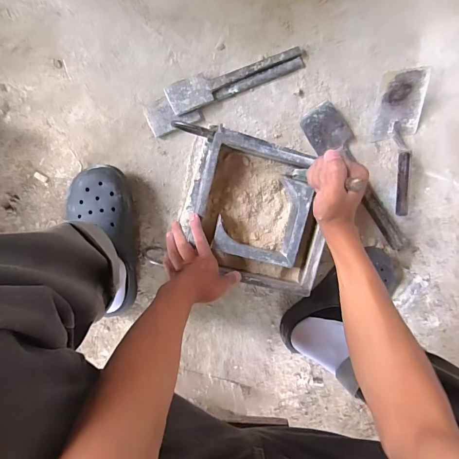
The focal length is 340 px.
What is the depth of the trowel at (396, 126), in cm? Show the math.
Endpoints: (421, 67), (397, 215)
Physical size ~ 30.3 cm
Apparent size = sqrt((421 - 397)**2 + (215 - 67)**2) = 150 px
Depth = focal length * physical size / apparent size = 340 * 30.3 / 150 = 68.7 cm
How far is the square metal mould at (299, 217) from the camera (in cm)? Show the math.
Endpoints: (246, 134), (246, 283)
Physical size ~ 25.5 cm
Apparent size = 283 - 134 = 149 px
Depth = focal length * physical size / apparent size = 340 * 25.5 / 149 = 58.2 cm
